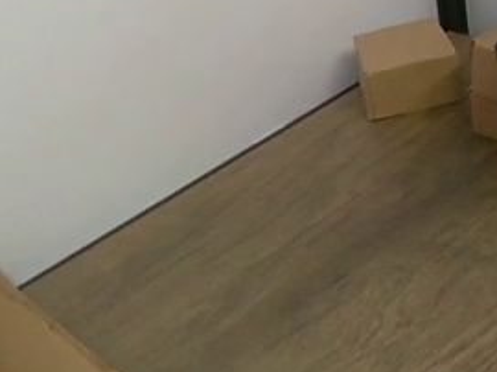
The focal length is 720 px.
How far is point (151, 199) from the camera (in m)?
0.80
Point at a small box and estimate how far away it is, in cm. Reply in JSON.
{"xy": [409, 65], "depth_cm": 78.6}
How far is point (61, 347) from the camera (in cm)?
55.8
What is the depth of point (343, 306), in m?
0.58
